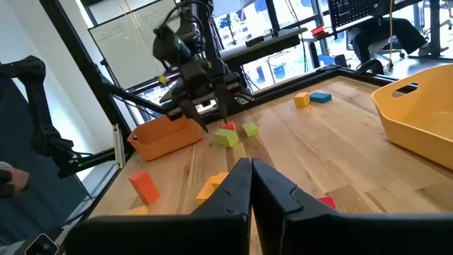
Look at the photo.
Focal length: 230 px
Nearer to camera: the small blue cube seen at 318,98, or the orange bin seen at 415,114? The orange bin is nearer.
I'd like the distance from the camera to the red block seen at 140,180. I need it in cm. 43.3 centimetres or so.
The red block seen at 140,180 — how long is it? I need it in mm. I'd say 63 millimetres.
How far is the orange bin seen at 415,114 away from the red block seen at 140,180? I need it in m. Estimated: 0.492 metres.
